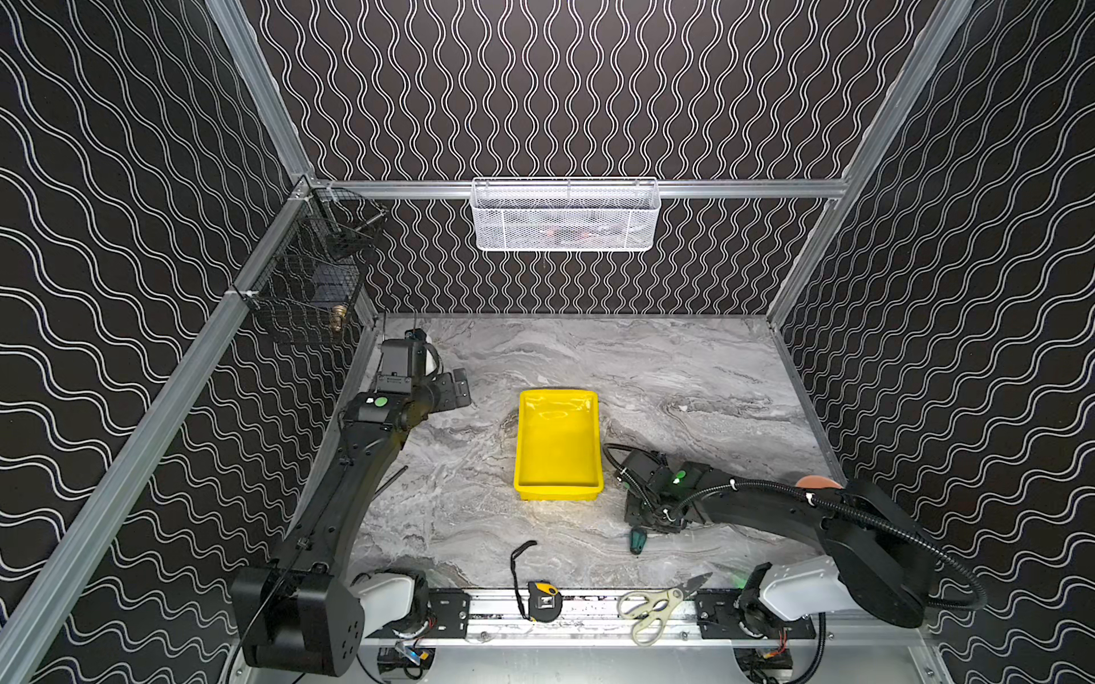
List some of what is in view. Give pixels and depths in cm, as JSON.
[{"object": "yellow plastic bin", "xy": [559, 451], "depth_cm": 97.1}, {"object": "beige handled scissors", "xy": [649, 610], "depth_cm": 75.9}, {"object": "white wire mesh basket", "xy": [583, 211], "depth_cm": 61.2}, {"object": "aluminium base rail", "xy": [660, 615], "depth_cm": 75.5}, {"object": "black yellow tape measure", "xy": [545, 599], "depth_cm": 74.7}]
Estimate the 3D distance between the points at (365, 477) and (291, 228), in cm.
61.3
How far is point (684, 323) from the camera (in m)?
1.22
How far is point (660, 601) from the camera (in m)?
0.77
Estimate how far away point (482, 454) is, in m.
0.96
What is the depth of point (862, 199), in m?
0.93
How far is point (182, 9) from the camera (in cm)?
63.6
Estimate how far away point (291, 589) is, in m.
0.43
